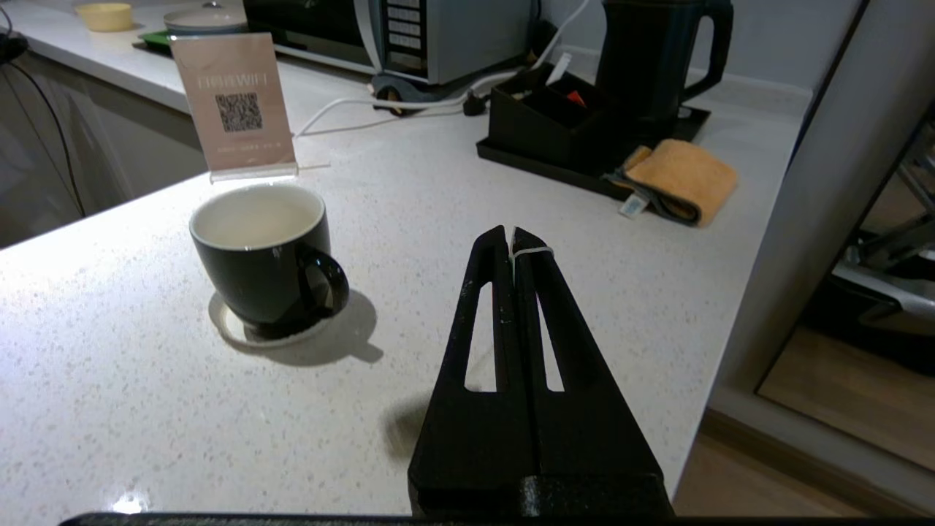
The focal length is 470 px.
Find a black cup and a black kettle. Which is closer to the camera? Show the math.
Black cup: at (259, 256), depth ≈ 30.9 cm
Black kettle: at (651, 58), depth ≈ 64.5 cm
Compare the depths: 30.9 < 64.5
Closer to the camera: black cup
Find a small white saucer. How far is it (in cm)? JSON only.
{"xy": [226, 332], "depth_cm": 37.2}
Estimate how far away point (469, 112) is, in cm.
75.5
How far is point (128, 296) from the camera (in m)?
0.400
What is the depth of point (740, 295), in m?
0.433
